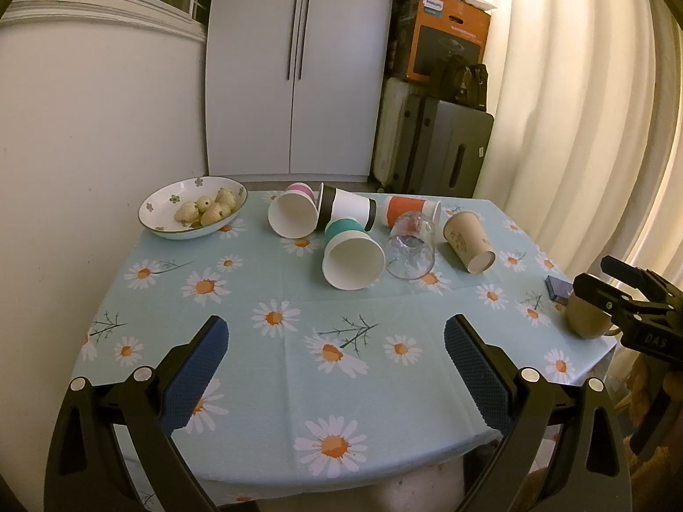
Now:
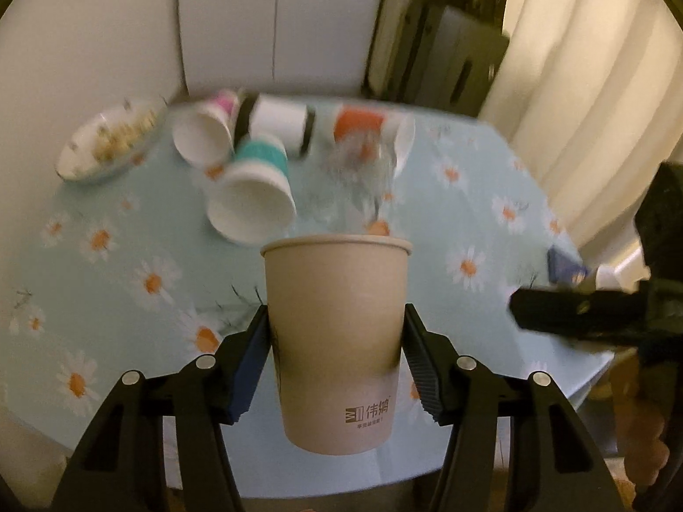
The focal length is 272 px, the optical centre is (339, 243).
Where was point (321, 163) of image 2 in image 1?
[379, 238]
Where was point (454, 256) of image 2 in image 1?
[481, 289]
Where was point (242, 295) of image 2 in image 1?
[352, 322]
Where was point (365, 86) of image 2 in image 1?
[371, 181]
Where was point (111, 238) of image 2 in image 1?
[218, 286]
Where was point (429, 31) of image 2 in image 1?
[427, 124]
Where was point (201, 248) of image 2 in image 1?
[310, 293]
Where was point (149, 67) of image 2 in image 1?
[181, 153]
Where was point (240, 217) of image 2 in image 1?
[345, 269]
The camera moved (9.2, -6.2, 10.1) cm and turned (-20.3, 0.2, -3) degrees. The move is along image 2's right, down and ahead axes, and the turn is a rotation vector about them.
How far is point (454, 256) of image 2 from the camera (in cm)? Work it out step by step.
In image 1: (481, 289)
Lens distortion: too large to triangulate
Estimated depth ≈ 26.5 cm
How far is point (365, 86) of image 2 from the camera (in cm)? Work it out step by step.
In image 1: (371, 181)
Lens distortion: too large to triangulate
Estimated depth ≈ 135.3 cm
